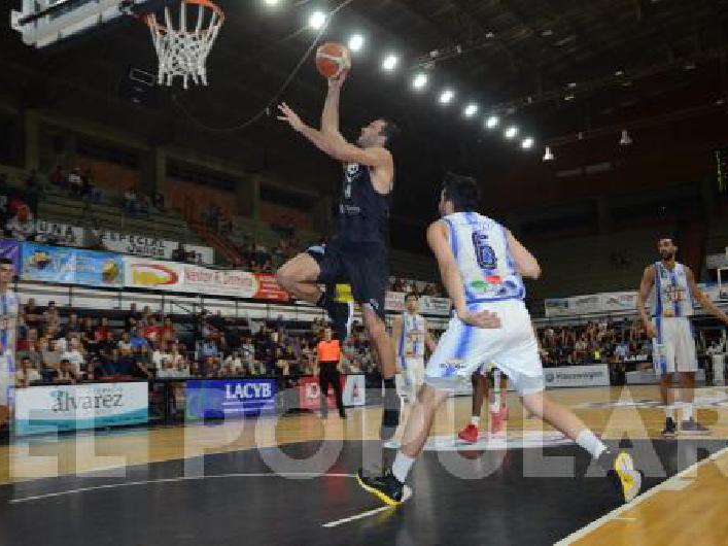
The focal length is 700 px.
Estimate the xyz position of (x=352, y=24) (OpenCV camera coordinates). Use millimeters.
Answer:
(-329, -7253, 20401)

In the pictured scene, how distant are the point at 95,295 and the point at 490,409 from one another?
1146 centimetres

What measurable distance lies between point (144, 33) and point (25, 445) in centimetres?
1405

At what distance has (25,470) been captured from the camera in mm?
6974

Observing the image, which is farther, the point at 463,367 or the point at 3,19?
the point at 3,19

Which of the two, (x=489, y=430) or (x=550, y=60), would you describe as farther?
(x=550, y=60)

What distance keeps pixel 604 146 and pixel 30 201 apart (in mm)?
25988

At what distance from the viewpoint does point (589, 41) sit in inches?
990

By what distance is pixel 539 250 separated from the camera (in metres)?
35.6

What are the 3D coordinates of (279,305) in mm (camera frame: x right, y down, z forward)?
(-2606, 1002, 21650)

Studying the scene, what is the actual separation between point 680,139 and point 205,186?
71.0 ft

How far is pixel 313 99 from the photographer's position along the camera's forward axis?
2521 centimetres

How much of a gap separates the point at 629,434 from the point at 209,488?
4.35 meters

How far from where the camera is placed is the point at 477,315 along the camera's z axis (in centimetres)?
373

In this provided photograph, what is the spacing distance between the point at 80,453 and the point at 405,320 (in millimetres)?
4894

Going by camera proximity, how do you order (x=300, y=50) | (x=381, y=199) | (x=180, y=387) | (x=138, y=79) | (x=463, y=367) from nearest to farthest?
(x=463, y=367), (x=381, y=199), (x=180, y=387), (x=138, y=79), (x=300, y=50)

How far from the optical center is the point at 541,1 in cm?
2160

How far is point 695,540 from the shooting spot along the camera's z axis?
2947mm

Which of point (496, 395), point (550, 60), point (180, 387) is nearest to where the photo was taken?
point (496, 395)

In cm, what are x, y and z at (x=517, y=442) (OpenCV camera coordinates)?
(152, 167, 688)

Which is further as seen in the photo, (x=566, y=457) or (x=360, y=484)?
(x=566, y=457)

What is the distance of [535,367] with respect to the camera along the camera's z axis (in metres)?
3.85

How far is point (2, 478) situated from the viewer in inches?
251
